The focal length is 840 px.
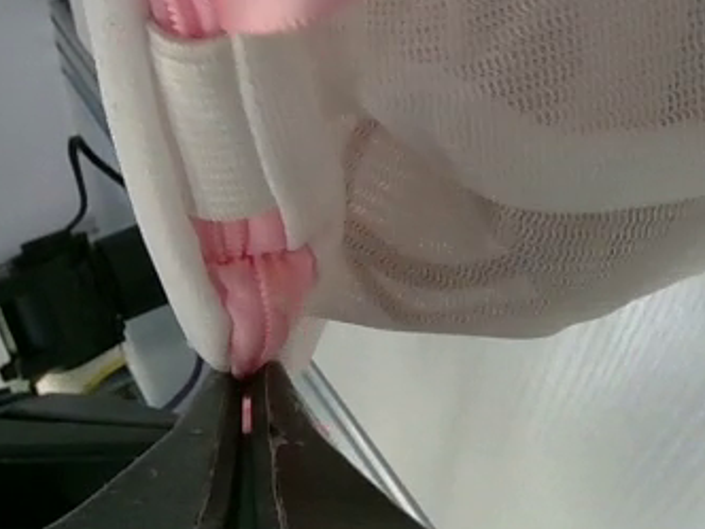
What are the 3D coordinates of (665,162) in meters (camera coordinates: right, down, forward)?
(0.049, -0.016, 0.135)

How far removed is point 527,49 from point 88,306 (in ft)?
1.52

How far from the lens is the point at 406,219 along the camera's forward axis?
141mm

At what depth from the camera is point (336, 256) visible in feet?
0.45

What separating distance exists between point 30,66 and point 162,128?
742 millimetres

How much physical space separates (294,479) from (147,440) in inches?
3.53

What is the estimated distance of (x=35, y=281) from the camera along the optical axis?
524 mm

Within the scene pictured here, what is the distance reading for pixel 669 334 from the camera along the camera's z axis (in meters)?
0.22

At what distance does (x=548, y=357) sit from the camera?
27.2 cm

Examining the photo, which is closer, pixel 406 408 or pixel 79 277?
pixel 406 408

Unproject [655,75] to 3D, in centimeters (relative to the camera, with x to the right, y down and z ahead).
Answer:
(4.6, -2.9, 13.2)

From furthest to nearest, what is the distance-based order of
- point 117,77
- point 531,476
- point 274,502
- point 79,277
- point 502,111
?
point 79,277
point 531,476
point 502,111
point 117,77
point 274,502

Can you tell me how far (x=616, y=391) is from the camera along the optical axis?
0.25 meters

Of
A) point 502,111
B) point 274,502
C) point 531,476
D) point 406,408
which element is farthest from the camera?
point 406,408

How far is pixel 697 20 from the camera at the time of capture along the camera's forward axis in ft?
0.43

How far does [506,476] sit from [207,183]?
24.8cm

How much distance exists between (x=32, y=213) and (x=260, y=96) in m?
0.85

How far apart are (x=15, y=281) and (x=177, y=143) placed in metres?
0.45

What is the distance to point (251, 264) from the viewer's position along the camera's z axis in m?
0.12

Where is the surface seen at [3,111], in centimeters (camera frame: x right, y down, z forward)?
(-34.3, -15.0, 78.6)

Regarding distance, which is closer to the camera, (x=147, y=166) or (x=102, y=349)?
(x=147, y=166)

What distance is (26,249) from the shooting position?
0.54 m

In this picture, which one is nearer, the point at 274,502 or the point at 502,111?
the point at 274,502
